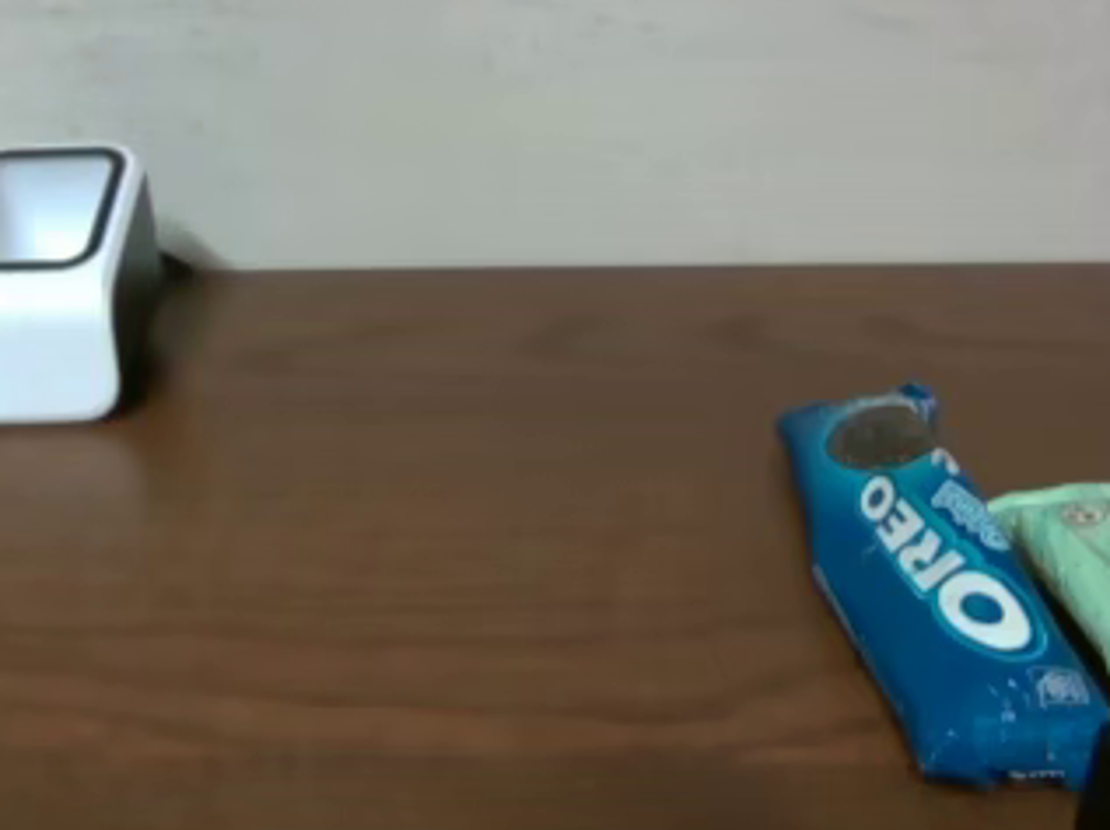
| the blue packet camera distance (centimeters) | 33.2 |
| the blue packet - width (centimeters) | 5.3 |
